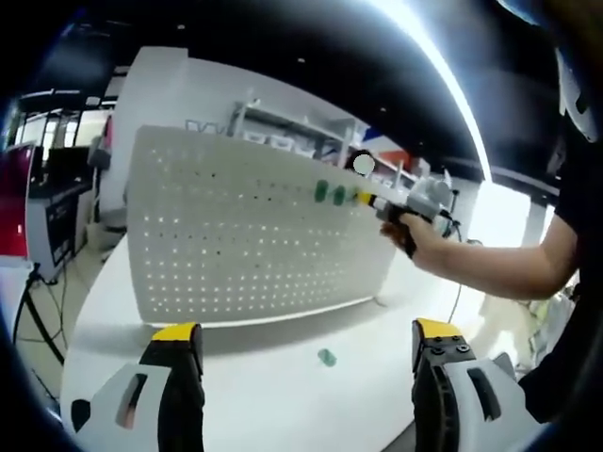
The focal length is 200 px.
the point at (198, 79) to the point at (222, 175) depth separation ... 1532 millimeters
measured distance the point at (398, 235) to the point at (432, 240) ... 94 millimeters
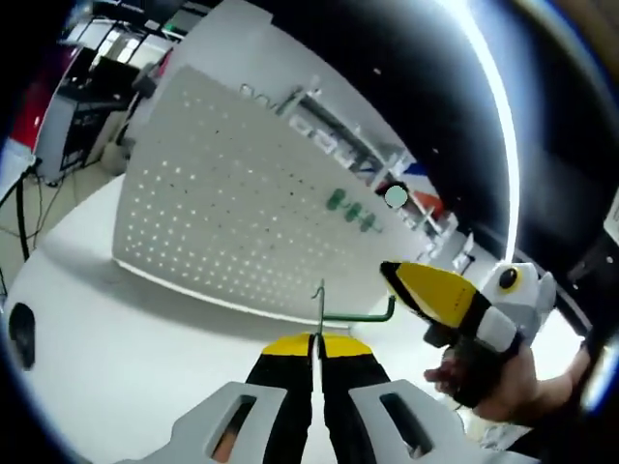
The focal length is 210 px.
the point at (298, 296) to the point at (203, 180) depth separation ... 198 millimeters
measured distance the point at (298, 296) to the point at (203, 180) ... 327 millimeters
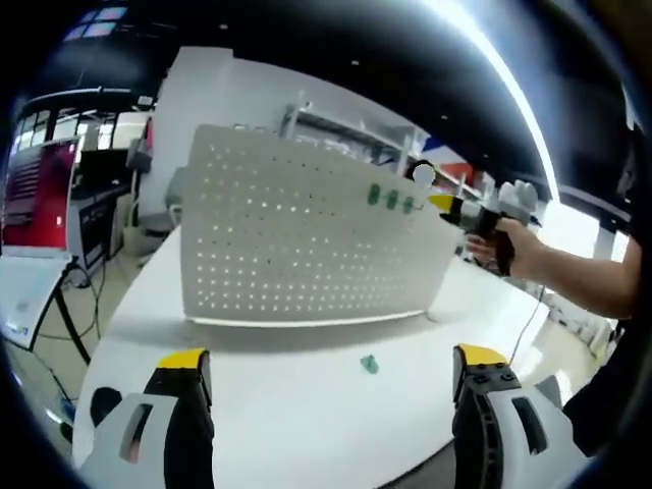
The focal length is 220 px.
the point at (314, 96) to the point at (197, 123) depth separation ... 513 millimeters
measured distance the point at (245, 116) to the point at (268, 126) ... 342 millimeters
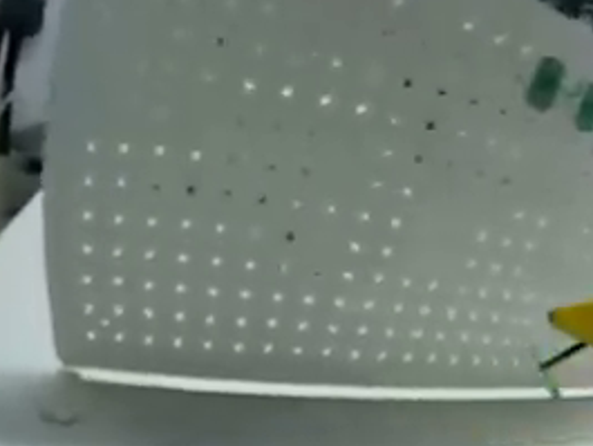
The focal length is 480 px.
measured distance the point at (468, 162) to the point at (215, 283) ... 211 millimeters
